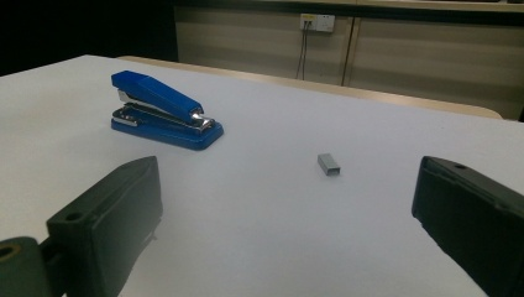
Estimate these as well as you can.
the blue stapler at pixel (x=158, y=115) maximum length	12.2 centimeters
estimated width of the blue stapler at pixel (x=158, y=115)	5.9 centimeters
